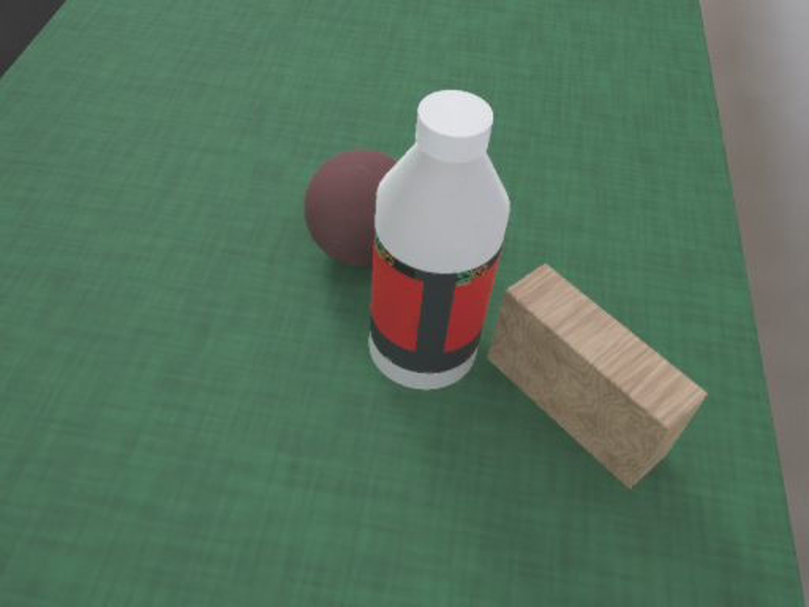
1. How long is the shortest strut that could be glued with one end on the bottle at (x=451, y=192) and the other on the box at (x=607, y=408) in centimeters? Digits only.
0.6
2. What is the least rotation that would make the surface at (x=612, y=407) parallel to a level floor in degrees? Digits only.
90
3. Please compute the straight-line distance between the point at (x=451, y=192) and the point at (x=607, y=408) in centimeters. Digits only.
12.9
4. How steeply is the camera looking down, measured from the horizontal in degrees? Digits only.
50
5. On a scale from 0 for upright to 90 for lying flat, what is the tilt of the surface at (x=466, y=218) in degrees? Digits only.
29
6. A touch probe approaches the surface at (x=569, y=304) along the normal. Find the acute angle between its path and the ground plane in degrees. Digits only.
90
